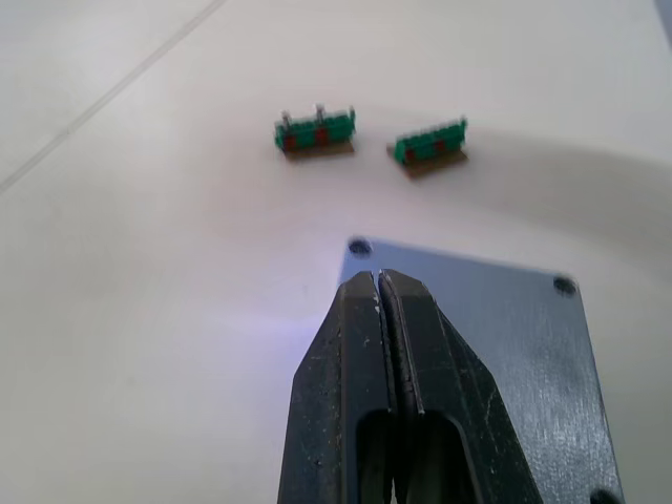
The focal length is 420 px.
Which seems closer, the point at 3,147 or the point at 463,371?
the point at 463,371

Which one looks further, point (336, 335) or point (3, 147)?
point (3, 147)

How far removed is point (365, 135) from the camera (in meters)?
0.27

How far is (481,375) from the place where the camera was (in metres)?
0.06

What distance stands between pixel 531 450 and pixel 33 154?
320 mm

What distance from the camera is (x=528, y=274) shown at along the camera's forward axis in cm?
13.1

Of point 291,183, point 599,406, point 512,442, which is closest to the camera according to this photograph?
point 512,442

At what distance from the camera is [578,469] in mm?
94

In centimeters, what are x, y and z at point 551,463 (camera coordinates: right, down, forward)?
(5.0, 4.9, 9.4)

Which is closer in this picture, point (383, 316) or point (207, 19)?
point (383, 316)

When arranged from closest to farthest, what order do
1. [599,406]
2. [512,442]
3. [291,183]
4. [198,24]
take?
[512,442], [599,406], [291,183], [198,24]

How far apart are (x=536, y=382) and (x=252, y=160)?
0.675ft

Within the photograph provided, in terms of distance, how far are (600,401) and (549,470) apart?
0.088 feet

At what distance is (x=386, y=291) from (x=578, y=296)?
8.4 cm

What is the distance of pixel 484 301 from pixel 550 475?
0.151 ft

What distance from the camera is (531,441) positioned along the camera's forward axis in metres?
0.10

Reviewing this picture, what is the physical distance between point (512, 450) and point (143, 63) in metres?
0.38

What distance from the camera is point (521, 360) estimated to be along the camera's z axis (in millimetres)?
109

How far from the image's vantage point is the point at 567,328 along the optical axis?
0.12 m

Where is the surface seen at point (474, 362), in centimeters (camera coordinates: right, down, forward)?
(2.1, 1.7, 6.3)

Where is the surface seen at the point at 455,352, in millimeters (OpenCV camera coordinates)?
(19, 16, 64)

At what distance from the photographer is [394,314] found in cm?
7.2

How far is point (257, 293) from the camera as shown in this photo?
0.666 ft
